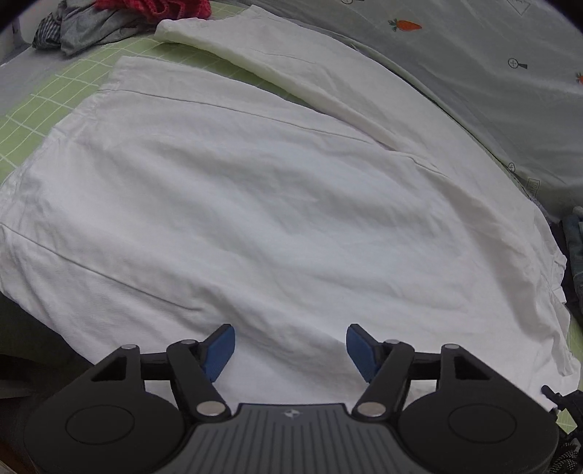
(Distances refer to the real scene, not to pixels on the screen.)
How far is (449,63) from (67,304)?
2.490ft

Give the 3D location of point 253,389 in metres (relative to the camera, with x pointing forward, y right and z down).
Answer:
(0.157, -0.023, 0.078)

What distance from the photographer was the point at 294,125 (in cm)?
25.9

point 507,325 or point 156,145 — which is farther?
point 507,325

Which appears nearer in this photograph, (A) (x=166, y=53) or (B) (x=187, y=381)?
(B) (x=187, y=381)

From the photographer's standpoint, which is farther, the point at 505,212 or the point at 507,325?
the point at 505,212

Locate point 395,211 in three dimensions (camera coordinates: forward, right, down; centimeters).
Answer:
(25.4, 10.5, -5.4)

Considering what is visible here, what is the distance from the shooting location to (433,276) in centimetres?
24.8

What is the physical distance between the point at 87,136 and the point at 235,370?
24.4cm

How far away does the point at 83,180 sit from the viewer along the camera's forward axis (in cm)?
16.5

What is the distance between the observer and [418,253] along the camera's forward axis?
251 mm

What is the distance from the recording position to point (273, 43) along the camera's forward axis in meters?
0.349

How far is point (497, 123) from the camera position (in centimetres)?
46.9

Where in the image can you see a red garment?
(153, 5)

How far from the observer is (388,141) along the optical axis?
292 mm

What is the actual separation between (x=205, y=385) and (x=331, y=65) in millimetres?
480

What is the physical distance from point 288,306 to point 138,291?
3.97 inches

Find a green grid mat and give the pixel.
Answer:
(32, 113)

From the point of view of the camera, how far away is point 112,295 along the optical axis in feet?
0.469
